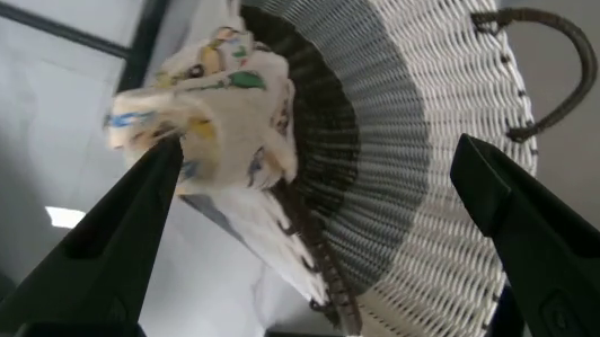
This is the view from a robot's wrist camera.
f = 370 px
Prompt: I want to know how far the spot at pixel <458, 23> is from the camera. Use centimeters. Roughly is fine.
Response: It's about 40 centimeters away.

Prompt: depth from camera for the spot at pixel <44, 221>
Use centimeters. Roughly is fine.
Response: 57 centimeters.

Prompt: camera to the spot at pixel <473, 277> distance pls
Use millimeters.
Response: Somewhere near 430 millimeters.

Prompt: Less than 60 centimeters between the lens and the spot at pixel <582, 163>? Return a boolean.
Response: false

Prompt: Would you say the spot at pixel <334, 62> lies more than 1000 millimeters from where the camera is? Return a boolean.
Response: false

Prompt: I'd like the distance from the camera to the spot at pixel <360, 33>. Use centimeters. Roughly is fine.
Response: I'd estimate 51 centimeters.

